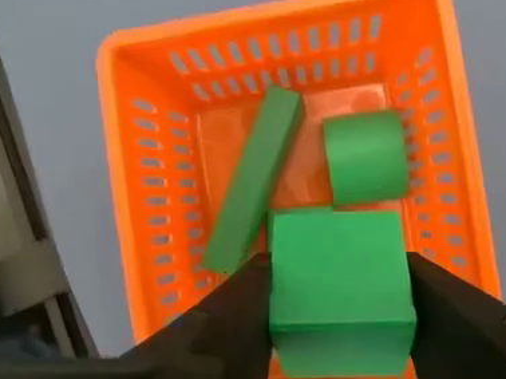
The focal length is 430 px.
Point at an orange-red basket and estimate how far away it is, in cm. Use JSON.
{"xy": [142, 72], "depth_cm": 15.2}
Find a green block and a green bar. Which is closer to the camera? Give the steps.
Green block: at (340, 285), depth: about 8.8 cm
Green bar: at (250, 181), depth: about 17.0 cm
Comparison: 8.8 < 17.0
Answer: green block
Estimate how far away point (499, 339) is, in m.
0.062
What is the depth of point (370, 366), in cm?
9.7
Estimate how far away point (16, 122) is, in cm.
20.4
